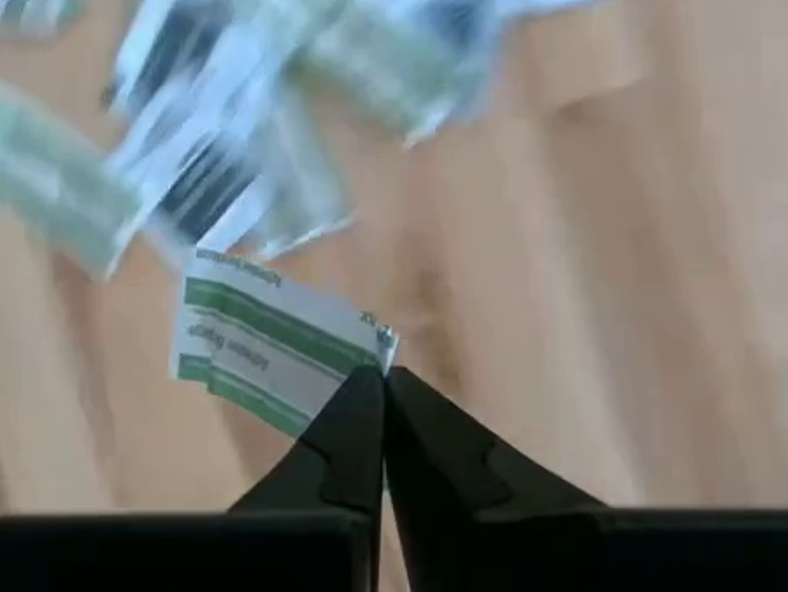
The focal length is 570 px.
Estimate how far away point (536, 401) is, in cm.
19.9
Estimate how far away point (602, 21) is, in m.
0.193
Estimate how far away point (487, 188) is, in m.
0.198
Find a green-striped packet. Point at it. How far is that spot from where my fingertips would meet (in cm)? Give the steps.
Where the fingertips would meet: at (389, 386), depth ≈ 10.9 cm
Green-striped packet: at (0, 150), depth ≈ 20.6 cm
Ahead = object depth − fingertip depth = 20.6 − 10.9 = 9.7 cm
Right of the fingertips ≈ -13.2 cm
Down from the fingertips ≈ -6.9 cm
Straight-line distance = √(ahead² + right² + down²) = √(9.7² + (-13.2)² + (-6.9)²) = 17.8 cm
